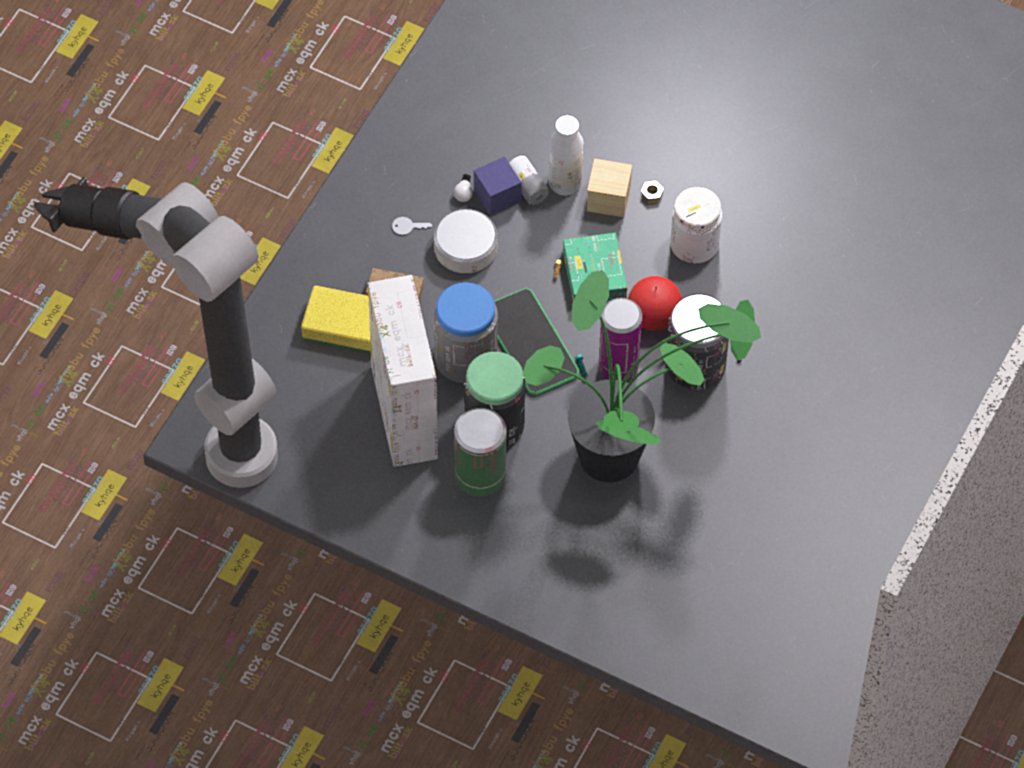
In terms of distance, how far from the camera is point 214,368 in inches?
195.36

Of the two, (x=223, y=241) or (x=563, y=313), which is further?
(x=563, y=313)

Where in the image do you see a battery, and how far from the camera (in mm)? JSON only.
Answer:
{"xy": [529, 180], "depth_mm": 5378}

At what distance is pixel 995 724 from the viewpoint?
579.1cm

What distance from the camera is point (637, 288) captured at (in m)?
5.26

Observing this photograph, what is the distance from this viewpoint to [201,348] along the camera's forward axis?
20.035 feet

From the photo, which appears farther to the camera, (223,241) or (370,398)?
(370,398)

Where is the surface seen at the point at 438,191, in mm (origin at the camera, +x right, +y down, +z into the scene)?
(-100, -261, 5407)

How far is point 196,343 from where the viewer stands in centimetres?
611.1

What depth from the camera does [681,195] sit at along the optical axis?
5.29 meters

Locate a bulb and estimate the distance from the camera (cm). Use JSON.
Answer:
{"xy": [463, 189], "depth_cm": 537.9}

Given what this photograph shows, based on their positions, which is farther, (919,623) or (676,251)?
(676,251)

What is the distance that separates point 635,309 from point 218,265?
64.9cm

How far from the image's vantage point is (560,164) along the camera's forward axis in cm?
534.3

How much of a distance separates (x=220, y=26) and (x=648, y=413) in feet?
5.17

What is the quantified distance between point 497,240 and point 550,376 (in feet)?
1.21

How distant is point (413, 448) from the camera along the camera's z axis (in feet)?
16.92

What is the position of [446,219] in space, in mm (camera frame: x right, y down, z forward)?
(-88, -220, 5342)

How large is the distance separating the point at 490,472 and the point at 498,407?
8.4 centimetres
